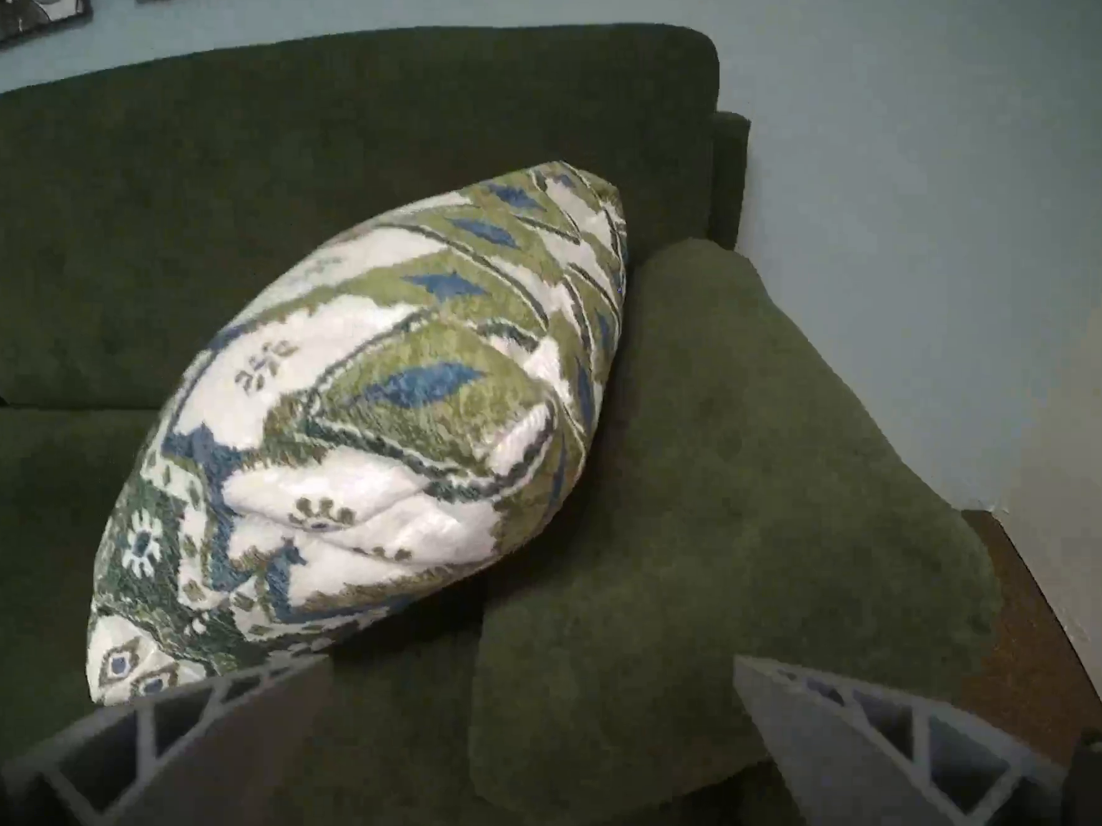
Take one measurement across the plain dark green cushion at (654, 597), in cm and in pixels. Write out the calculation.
Actual span ≈ 28.6 cm
Edges: (470, 751), (870, 418)
Span in pixels = √((870 − 470)² + (751 − 418)²) = 520 px
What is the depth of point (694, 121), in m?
0.621
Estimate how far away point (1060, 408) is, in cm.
115.8
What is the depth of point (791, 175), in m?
0.957
